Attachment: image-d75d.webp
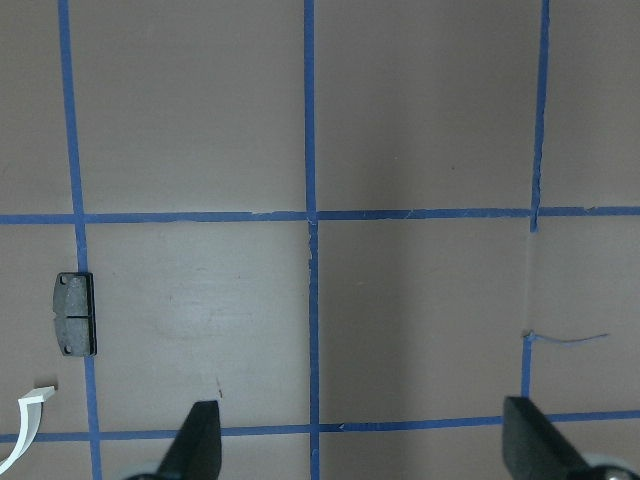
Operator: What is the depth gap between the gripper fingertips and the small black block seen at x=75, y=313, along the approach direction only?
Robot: Approx. 31.5 centimetres.
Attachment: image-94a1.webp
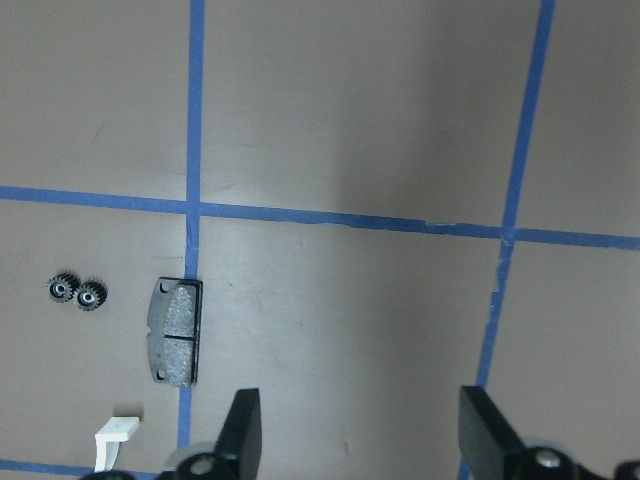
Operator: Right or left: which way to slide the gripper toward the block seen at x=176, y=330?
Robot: Left.
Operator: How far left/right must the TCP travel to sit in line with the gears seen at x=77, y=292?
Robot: 20.3 centimetres left.
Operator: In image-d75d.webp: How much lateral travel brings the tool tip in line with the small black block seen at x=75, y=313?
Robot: 27.1 centimetres left.
